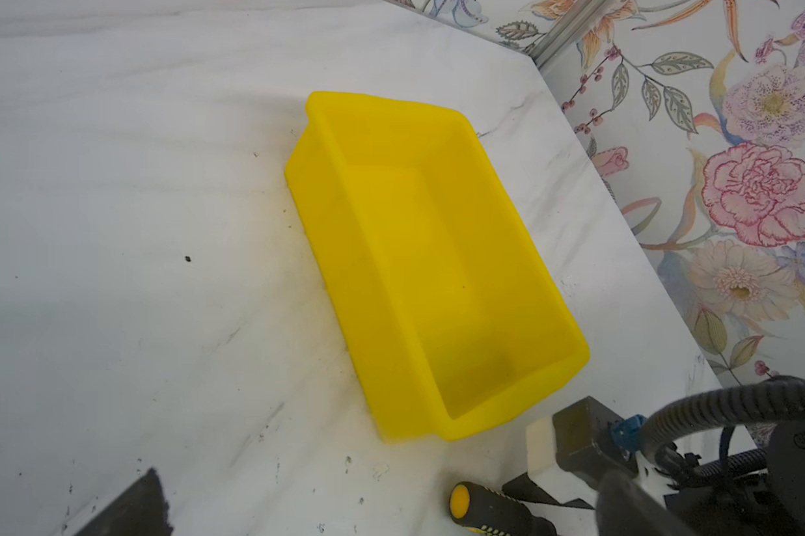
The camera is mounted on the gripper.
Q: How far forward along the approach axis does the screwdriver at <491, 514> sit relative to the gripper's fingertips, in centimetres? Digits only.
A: 12.1
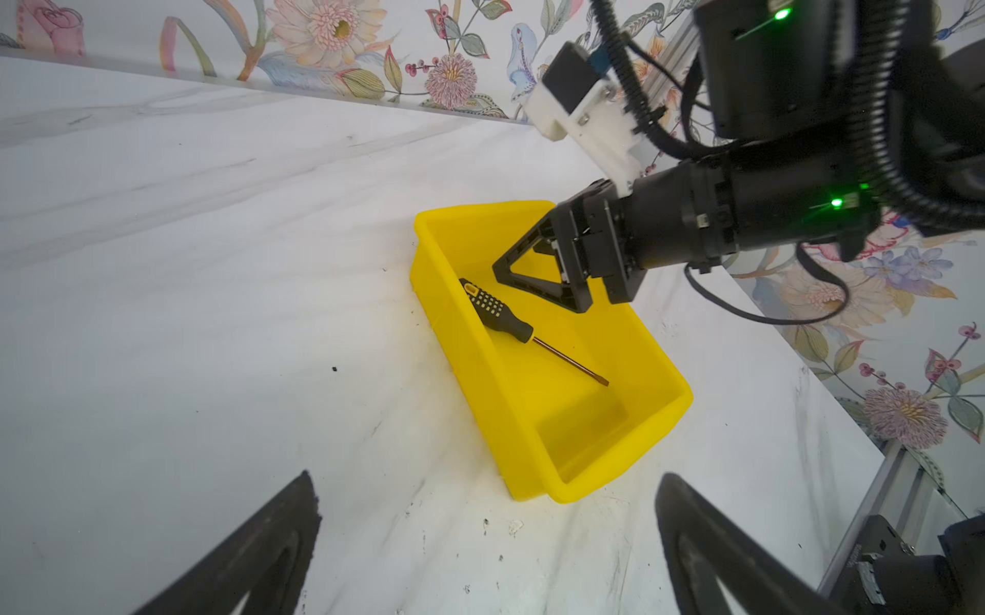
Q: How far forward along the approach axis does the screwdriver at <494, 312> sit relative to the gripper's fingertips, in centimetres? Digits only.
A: 22.0
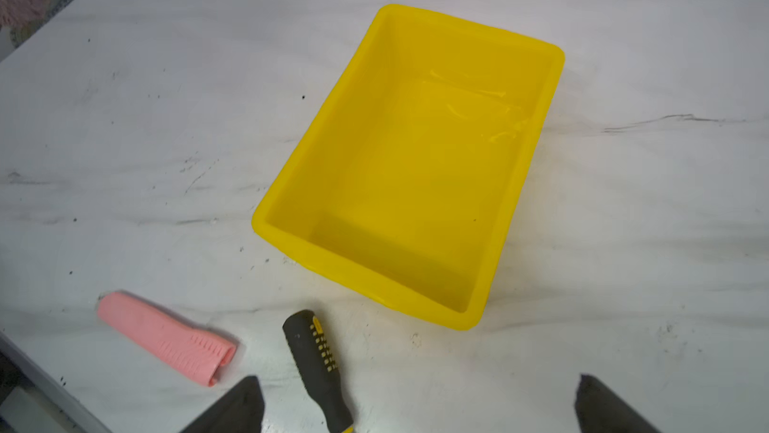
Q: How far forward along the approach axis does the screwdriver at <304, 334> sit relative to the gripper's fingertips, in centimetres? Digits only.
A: 12.6
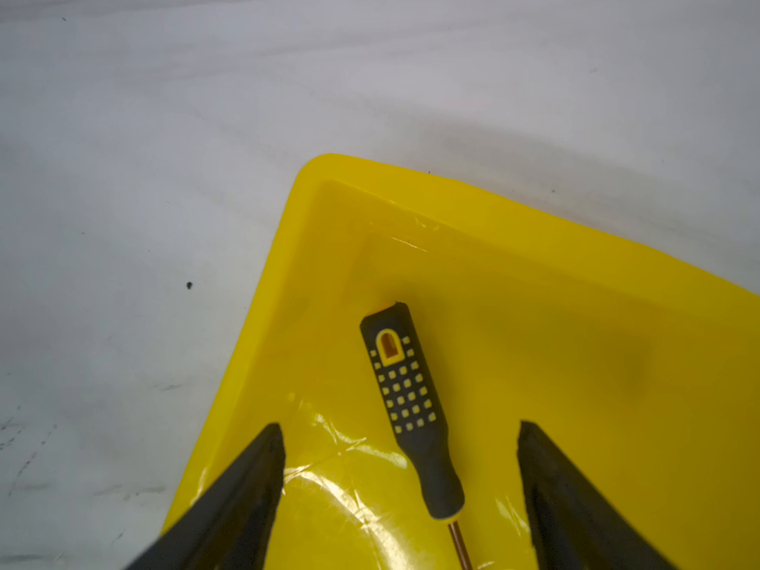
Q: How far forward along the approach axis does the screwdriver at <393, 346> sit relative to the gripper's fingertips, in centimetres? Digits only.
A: 5.6
